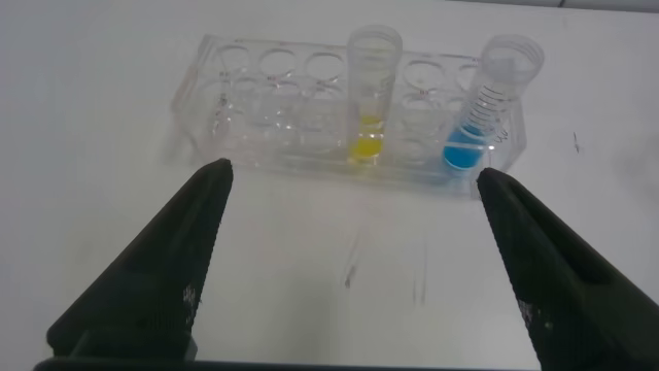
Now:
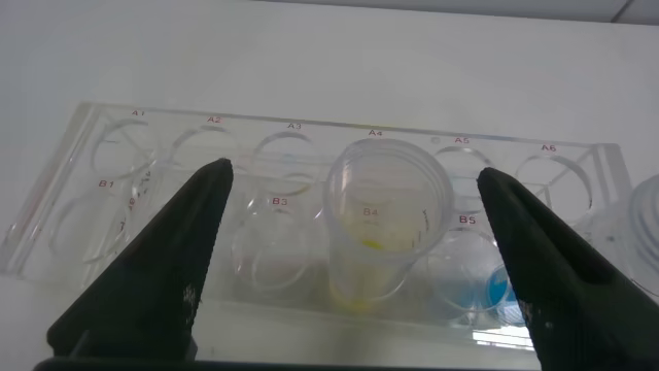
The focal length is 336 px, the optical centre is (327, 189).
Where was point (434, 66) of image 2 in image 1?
[420, 36]
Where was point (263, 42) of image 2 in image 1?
[299, 21]
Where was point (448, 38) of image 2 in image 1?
[432, 18]
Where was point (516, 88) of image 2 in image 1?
[478, 51]
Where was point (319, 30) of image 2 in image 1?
[339, 13]
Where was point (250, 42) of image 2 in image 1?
[291, 21]
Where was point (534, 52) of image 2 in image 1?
[494, 27]
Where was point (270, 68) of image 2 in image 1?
[304, 37]
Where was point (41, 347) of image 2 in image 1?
[164, 193]
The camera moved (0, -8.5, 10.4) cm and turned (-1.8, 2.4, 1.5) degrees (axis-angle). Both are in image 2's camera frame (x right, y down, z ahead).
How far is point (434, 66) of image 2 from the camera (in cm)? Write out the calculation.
Match in image 1: (420, 36)
Lens distortion: small
Corrected for the turn = (420, 36) rotated by (1.8, -2.4, -1.5) degrees = (402, 23)
Shift in y = 23 − 66 = -43 px
Pixels from centre = 23 − 189 = -166 px
Depth = (focal length × move down − pixels from centre × move ahead) / shift = (336 × (-8.5) − (-166) × 10.4) / (-43) = (-2856 − (-1726.4)) / (-43) = -1129.6 / (-43) = 26.3 cm
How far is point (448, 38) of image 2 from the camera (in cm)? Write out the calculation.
Match in image 1: (432, 18)
Lens distortion: small
Corrected for the turn = (432, 18) rotated by (1.8, -2.4, -1.5) degrees = (414, 4)
Shift in x = 414 − 448 = -34 px
Pixels from centre = 414 − 327 = 87 px
Depth = (focal length × move right − pixels from centre × move ahead) / shift = (336 × 0 − 87 × 10.4) / (-34) = (0 − 904.8) / (-34) = -904.8 / (-34) = 26.6 cm
